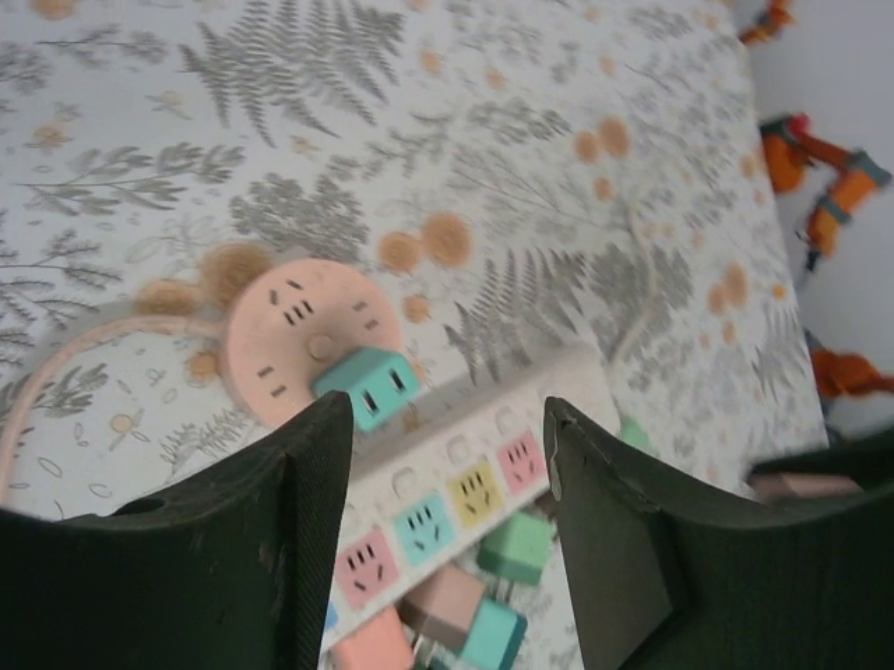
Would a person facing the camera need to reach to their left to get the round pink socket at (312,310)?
no
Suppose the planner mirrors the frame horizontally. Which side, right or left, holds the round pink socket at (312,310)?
right
